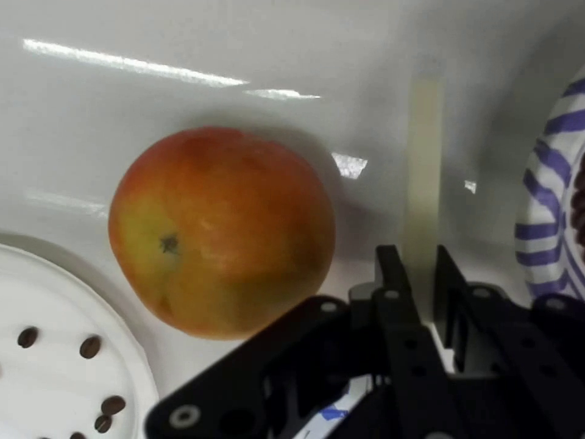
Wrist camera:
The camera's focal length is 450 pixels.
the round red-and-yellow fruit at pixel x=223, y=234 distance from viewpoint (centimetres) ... 13.5
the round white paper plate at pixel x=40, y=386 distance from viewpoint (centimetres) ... 24.7
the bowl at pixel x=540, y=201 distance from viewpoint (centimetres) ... 13.3
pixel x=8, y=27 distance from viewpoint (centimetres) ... 19.8
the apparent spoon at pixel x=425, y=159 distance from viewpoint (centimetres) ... 15.1
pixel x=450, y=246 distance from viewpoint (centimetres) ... 18.4
